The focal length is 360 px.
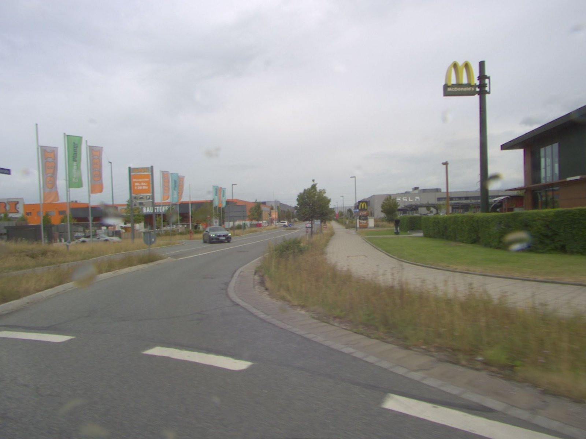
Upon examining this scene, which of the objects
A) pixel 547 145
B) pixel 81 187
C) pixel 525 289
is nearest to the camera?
pixel 525 289

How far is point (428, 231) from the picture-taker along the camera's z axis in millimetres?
27020

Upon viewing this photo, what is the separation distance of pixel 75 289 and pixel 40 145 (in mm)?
24603

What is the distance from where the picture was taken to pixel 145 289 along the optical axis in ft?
30.7

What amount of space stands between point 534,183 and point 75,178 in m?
46.5

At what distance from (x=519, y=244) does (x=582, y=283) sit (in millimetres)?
6892

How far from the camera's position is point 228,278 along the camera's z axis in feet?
38.2

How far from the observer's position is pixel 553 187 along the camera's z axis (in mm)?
35584

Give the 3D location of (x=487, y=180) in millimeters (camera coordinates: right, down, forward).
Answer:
(24553, -4727, 45088)

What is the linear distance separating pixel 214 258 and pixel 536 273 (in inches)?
556

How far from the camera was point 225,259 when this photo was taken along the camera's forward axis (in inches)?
693

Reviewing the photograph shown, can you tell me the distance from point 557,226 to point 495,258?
2.56 m

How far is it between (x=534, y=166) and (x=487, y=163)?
19.9 ft

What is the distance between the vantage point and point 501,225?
14523mm

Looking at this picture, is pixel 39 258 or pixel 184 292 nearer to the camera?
pixel 184 292

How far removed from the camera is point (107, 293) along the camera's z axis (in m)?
8.86

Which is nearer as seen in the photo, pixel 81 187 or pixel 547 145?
pixel 81 187

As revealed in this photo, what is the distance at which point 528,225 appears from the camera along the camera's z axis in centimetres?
1326

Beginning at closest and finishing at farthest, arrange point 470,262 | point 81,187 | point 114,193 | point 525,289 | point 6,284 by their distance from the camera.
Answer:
1. point 525,289
2. point 6,284
3. point 470,262
4. point 81,187
5. point 114,193

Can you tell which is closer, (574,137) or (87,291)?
(87,291)

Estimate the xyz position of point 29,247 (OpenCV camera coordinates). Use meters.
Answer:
(-16.54, 1.72, 22.84)

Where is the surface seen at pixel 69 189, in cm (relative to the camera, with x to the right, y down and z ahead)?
(-1938, -250, 3155)

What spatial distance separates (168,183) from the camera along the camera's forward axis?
178 feet
